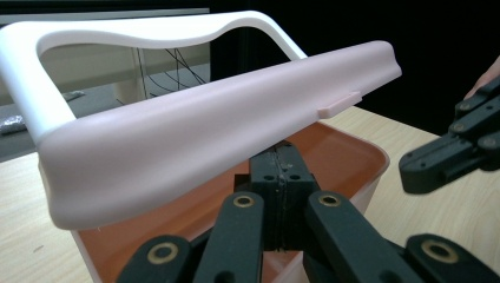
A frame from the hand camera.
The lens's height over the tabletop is ten inches.
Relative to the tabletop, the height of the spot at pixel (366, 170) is four inches.
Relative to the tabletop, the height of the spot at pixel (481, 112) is seven inches.
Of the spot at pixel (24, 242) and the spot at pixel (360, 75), the spot at pixel (360, 75) is higher.
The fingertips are seven inches off the tabletop.
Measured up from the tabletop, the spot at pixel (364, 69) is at eight inches.
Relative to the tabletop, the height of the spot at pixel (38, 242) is zero inches.
